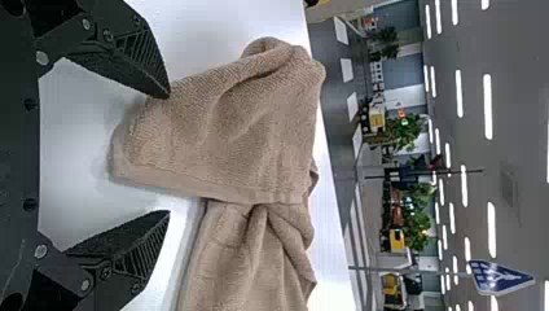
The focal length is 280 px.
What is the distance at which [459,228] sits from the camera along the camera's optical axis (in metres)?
9.101

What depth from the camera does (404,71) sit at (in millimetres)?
13090

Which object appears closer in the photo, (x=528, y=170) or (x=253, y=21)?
(x=253, y=21)

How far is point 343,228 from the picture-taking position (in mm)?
4658

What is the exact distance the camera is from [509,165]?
15.405 ft

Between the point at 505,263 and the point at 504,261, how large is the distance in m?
0.056

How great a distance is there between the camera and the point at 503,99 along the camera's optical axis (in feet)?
15.403

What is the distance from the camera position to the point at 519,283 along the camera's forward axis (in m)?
2.614

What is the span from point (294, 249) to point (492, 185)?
6864mm

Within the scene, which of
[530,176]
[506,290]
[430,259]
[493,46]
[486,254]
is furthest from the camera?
[430,259]

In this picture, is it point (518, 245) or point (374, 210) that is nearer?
point (518, 245)

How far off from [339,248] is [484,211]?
7.263 meters

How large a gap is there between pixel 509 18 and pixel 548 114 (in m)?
1.707

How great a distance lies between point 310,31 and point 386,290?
22.718 feet

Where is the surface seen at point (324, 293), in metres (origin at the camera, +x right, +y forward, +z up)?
(0.100, 0.559, -0.279)

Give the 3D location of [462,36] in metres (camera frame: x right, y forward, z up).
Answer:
(4.491, 6.621, 2.802)

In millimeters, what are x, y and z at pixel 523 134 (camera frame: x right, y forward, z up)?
(3644, 4059, 296)

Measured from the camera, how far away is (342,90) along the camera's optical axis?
238.56 inches

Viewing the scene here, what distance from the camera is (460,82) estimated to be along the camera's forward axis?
7.273m

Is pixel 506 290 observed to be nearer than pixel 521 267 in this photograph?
Yes

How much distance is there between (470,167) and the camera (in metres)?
7.126

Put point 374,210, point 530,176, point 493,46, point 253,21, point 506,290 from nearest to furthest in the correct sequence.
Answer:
point 253,21
point 506,290
point 530,176
point 493,46
point 374,210

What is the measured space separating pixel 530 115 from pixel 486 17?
2329 millimetres
